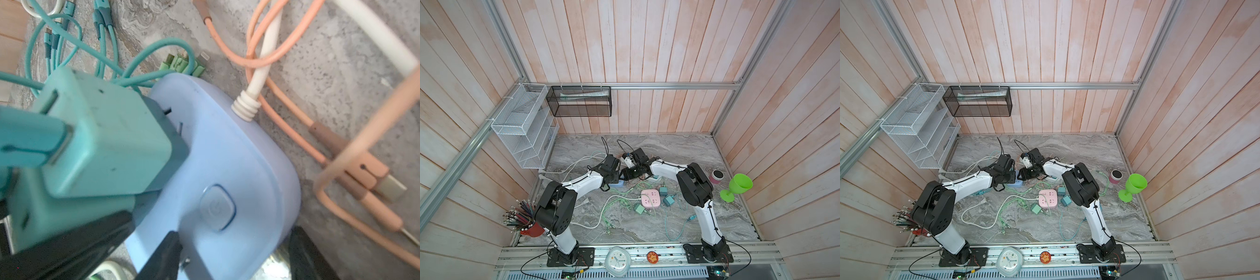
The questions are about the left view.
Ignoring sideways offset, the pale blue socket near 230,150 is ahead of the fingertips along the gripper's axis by 1.1 cm.
